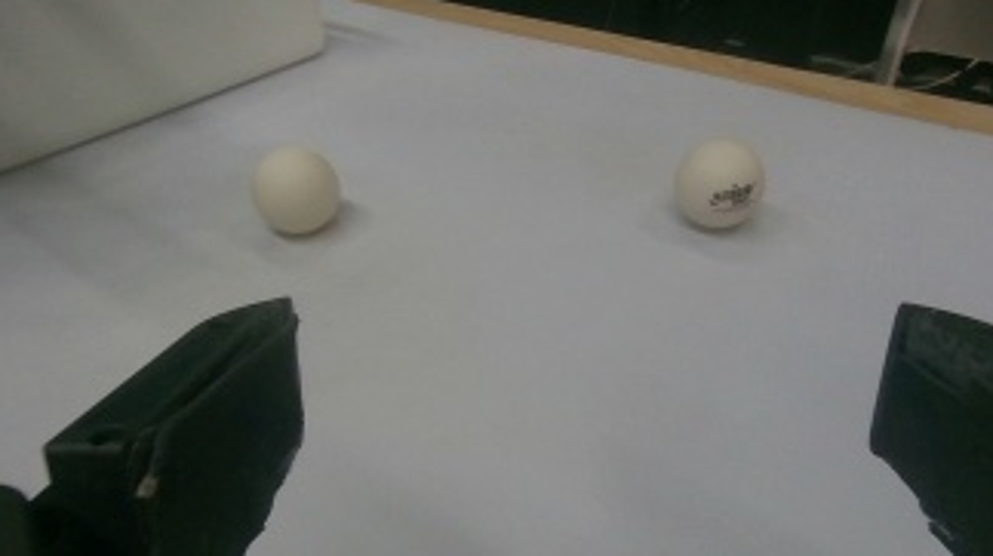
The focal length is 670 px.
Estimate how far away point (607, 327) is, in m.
0.27
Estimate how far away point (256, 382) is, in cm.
7.6
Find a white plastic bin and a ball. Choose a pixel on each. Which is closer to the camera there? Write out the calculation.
White plastic bin: at (50, 38), depth ≈ 36.6 cm
Ball: at (720, 170), depth ≈ 29.2 cm
Compare the depths: 29.2 < 36.6
Answer: ball
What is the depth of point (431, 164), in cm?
37.4
